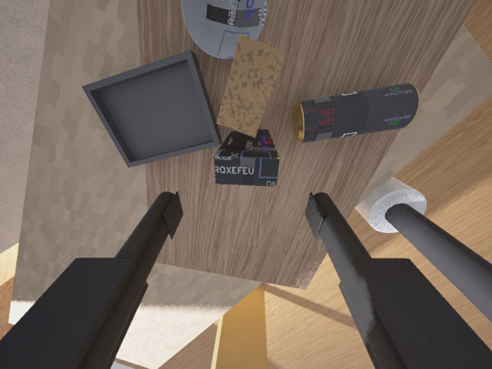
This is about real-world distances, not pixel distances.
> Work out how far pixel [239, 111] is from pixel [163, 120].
18.0 cm
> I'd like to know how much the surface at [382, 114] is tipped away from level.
1°
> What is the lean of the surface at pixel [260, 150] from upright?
0°
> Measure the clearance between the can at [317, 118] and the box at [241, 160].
3.6 cm
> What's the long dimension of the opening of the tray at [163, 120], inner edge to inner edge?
14.1 cm
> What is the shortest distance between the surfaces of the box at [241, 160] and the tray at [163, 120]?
1.7 cm
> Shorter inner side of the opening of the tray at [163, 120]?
10.3 cm
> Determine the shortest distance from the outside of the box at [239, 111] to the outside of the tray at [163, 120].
3.1 cm
